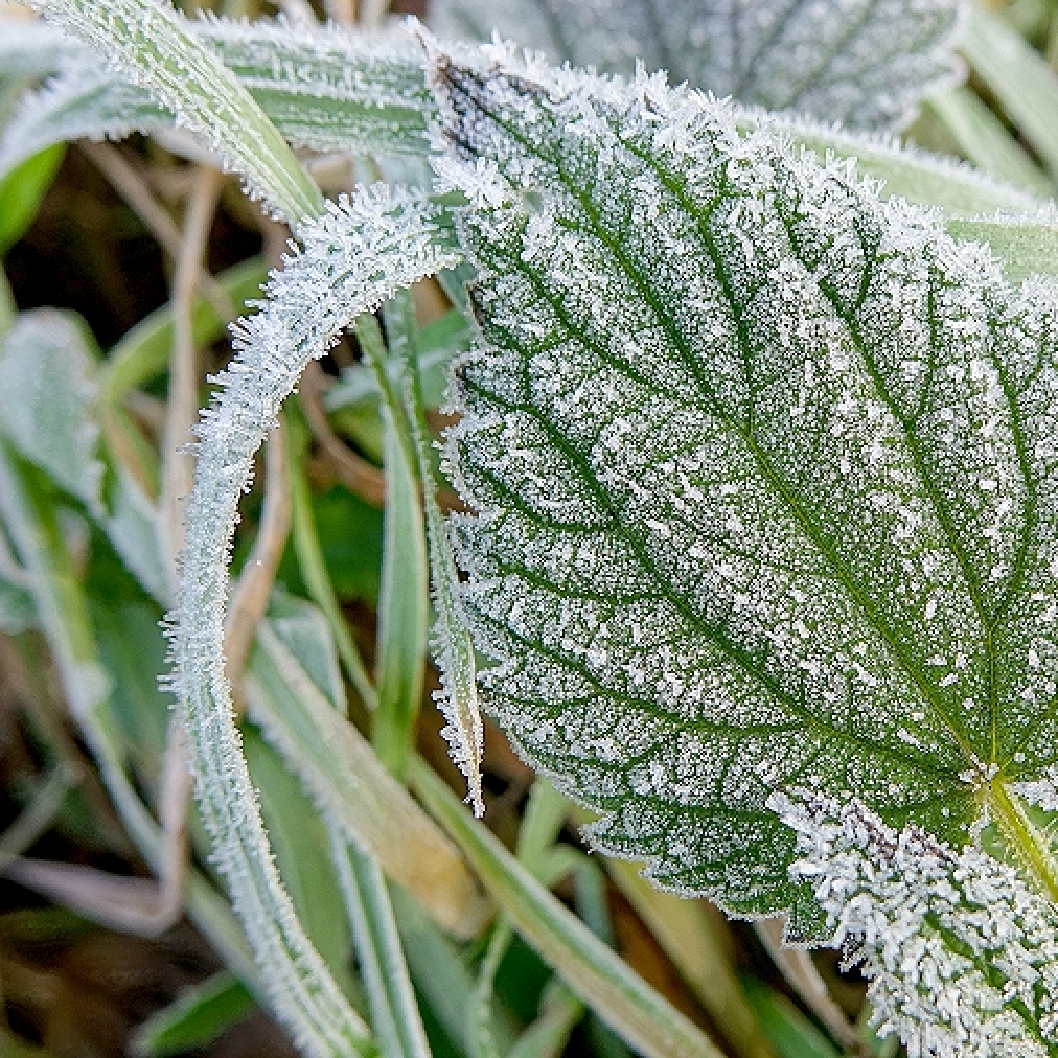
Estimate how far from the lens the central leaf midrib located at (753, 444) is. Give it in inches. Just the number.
4.7
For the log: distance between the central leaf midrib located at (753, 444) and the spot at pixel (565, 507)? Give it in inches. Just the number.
0.5
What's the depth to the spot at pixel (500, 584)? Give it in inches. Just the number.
4.7
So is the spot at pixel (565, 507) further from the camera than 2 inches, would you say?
yes
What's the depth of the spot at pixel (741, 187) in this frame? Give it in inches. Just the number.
4.6
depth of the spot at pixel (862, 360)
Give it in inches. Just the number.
4.7
